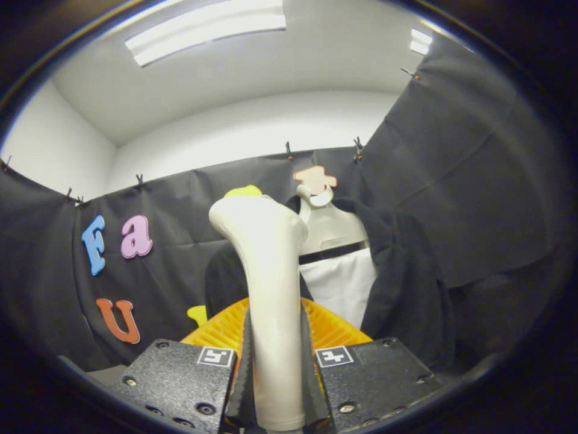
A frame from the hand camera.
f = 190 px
What is the direct line distance between the cream garment steamer @ (267, 283) and the dark jacket @ (401, 283)? Reply in plain English. The dark jacket @ (401, 283) lies at a distance from the cream garment steamer @ (267, 283) of about 9.0 inches.
Distance of the dark jacket @ (401, 283) from the lens? Reply in plain English. The dark jacket @ (401, 283) lies at roughly 9.2 inches from the camera.
Distance of the cream garment steamer @ (267, 283) from the lens? Reply in plain English. Seen from the camera, the cream garment steamer @ (267, 283) lies at a depth of 4.3 inches.
